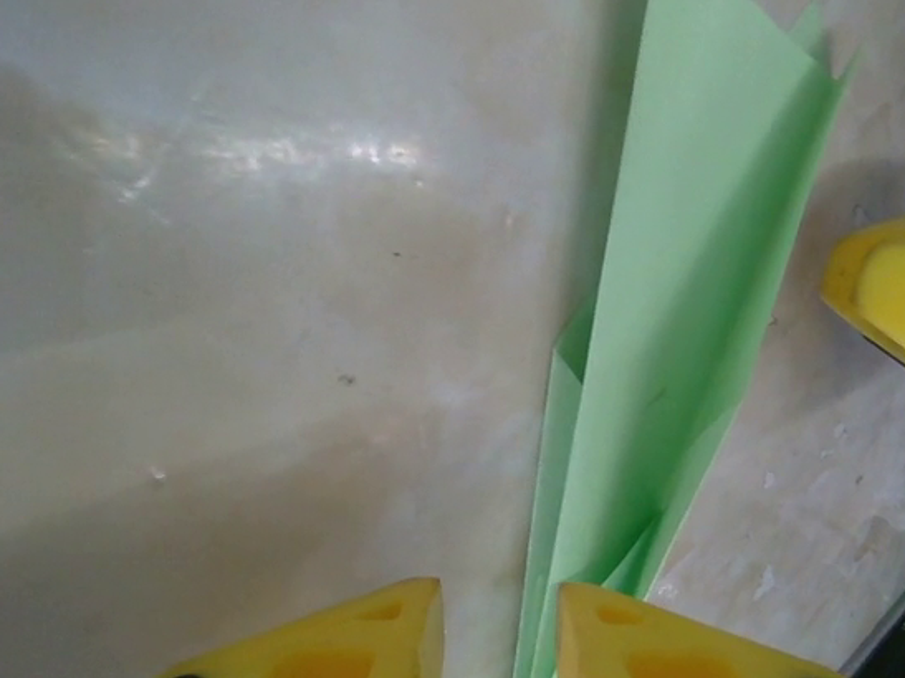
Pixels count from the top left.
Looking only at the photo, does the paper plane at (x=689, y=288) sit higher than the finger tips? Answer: yes
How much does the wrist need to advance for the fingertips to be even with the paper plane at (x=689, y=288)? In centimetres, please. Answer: 5.9 centimetres
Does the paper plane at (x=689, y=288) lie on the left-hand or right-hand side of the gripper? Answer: right
